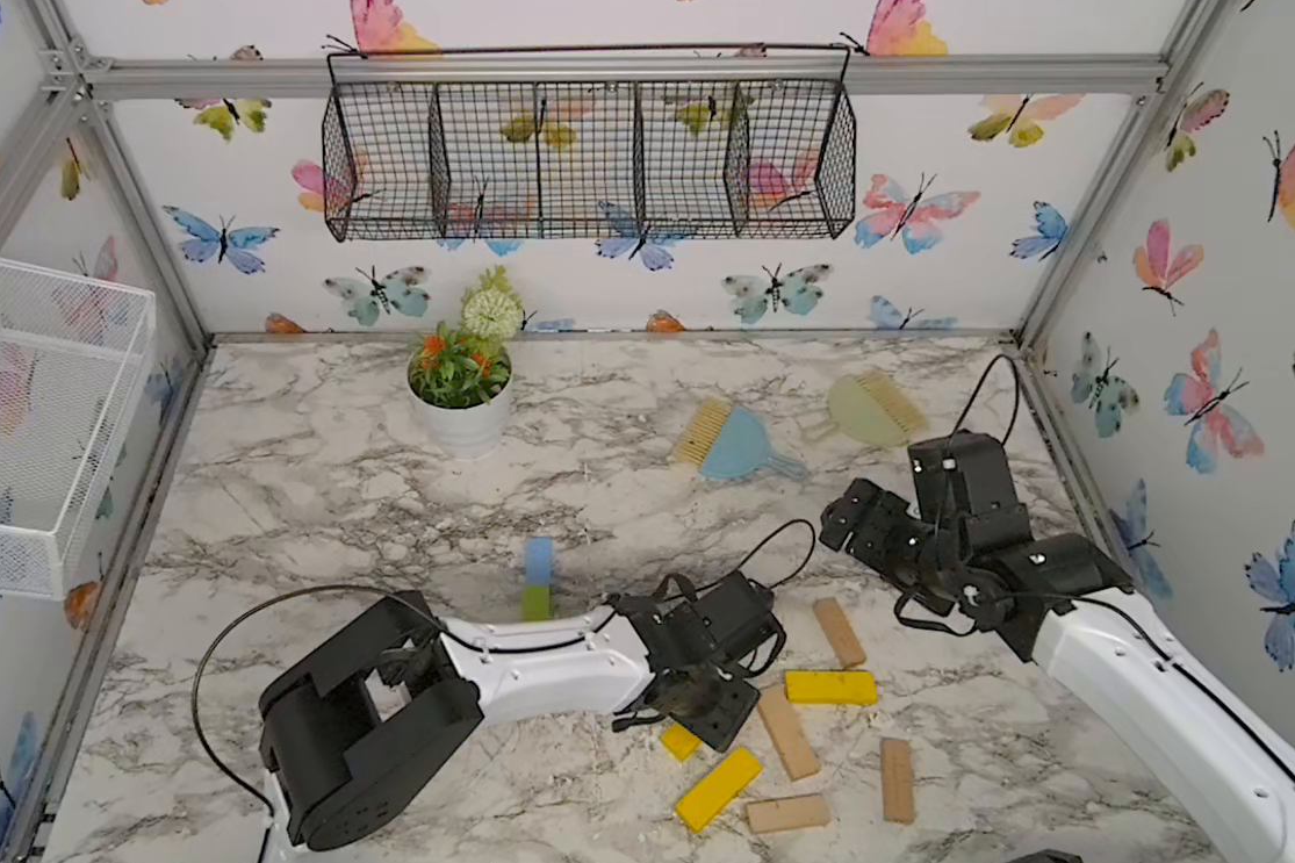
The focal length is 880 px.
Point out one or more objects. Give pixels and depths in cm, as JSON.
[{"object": "yellow block", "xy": [803, 684], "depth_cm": 90.8}, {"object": "potted plant white pot", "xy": [460, 378], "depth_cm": 97.6}, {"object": "yellow block", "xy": [718, 788], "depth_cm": 84.4}]
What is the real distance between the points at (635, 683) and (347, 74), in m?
0.70
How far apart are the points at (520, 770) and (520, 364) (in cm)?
55.2
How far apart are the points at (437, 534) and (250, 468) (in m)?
0.26
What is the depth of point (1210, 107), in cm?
92.3
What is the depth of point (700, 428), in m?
1.13
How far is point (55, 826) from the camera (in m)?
0.84
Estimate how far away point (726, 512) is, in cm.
105.0
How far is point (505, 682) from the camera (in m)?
0.52
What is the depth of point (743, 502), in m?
1.06
